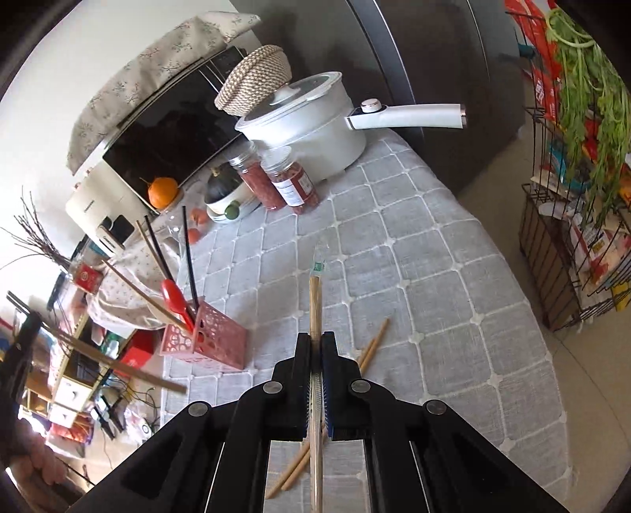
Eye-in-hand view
Q: Of the two, the red spoon located at [176, 298] and the white pot located at [312, 126], which one is farther back?
A: The white pot.
Q: Quick one: depth of the pink utensil holder located at [209, 339]?
A: Approximately 27.3 cm.
Q: depth from camera for point [319, 146]
A: Approximately 38.0 cm.
Q: How far is point [190, 399] from me, looking through this camera?
A: Approximately 32.4 cm.
Q: which one is more distant point [292, 248] or point [187, 124]
A: Point [187, 124].
Q: From where this photo was taken, how far away is point [252, 373]?
A: Approximately 30.4 cm.
